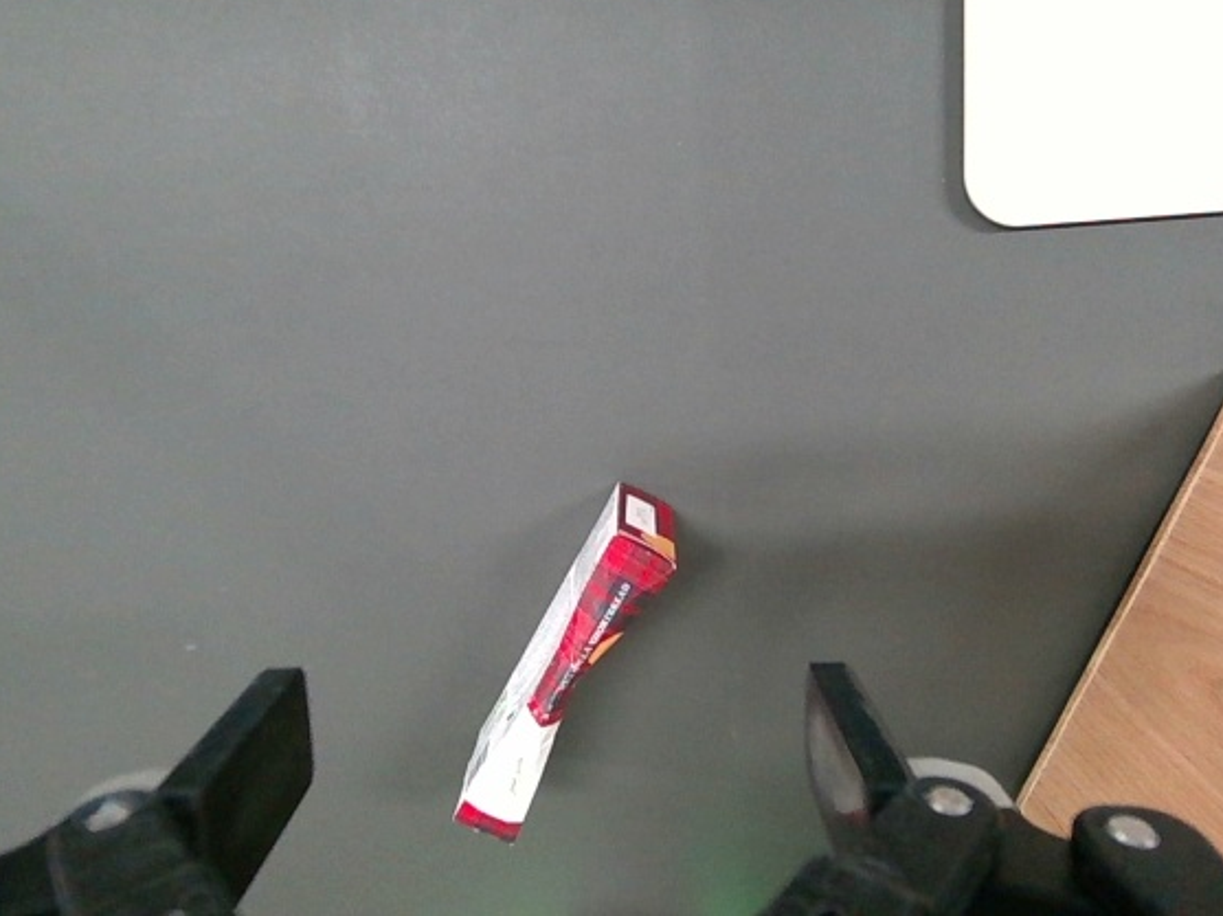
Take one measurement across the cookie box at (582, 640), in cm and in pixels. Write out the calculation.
True size ≈ 22.8 cm
Edge pixels: (477, 828), (661, 501)
Apparent size = √((661 - 477)² + (828 - 501)²) = 375 px
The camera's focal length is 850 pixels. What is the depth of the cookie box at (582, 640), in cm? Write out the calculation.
Depth = focal length × true size / apparent size = 850 × 22.8 / 375 = 51.7 cm
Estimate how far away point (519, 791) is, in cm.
50.8
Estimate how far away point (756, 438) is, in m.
0.569
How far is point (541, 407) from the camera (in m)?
0.564
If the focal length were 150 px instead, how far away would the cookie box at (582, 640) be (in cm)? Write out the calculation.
Depth = focal length × true size / apparent size = 150 × 22.8 / 375 = 9.1 cm
